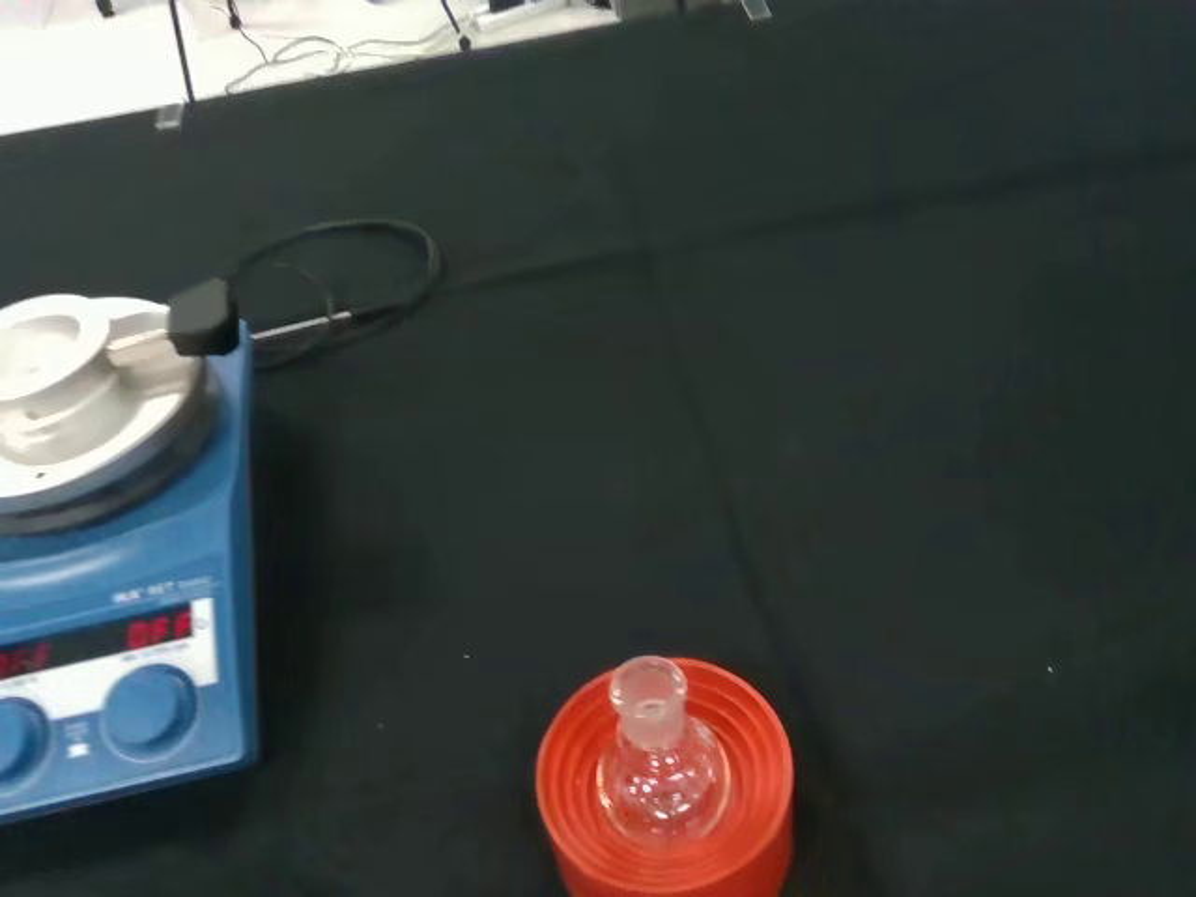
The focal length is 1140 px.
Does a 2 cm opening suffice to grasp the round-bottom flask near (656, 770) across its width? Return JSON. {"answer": false}
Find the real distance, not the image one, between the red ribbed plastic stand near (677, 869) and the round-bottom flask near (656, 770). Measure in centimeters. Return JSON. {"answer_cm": 3.4}
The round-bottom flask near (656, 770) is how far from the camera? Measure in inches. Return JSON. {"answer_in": 16.2}
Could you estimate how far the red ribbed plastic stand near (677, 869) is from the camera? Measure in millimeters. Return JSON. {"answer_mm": 402}
